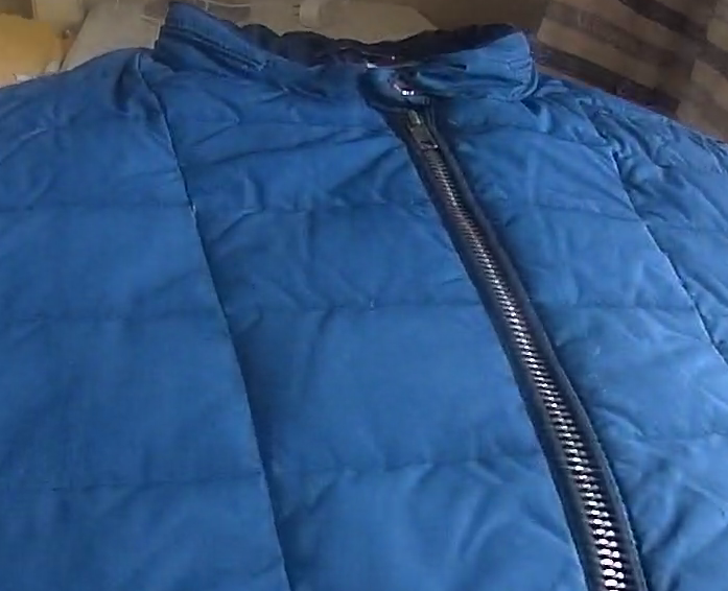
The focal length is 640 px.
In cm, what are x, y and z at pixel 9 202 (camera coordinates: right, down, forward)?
(-11.2, -3.5, 18.6)

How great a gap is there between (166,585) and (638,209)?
0.223 meters

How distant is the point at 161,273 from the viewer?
169 mm

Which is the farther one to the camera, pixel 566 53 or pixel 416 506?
pixel 566 53

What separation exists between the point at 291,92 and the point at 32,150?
110 millimetres

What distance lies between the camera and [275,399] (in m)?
0.143

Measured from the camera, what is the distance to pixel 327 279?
0.588ft

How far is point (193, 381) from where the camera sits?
0.142m

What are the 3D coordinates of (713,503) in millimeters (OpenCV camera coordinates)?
(93, 47, 144)

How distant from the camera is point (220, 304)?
16.3 centimetres

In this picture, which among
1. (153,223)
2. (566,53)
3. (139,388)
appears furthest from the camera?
(566,53)

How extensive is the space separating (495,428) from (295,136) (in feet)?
0.452

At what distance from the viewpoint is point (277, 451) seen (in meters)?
0.132

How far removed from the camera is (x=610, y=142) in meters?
0.290

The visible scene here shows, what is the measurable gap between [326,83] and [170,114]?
0.075 metres

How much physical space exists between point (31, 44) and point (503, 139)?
0.731 meters

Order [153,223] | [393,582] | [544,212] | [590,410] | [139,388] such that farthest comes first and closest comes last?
[544,212] > [153,223] > [590,410] > [139,388] > [393,582]

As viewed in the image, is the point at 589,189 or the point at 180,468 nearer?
the point at 180,468

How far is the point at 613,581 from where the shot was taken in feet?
0.409

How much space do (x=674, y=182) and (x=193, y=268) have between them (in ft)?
0.728

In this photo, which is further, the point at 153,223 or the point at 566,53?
the point at 566,53

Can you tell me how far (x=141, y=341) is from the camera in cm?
14.8

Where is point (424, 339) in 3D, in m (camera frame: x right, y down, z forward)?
(0.016, 0.011, 0.167)
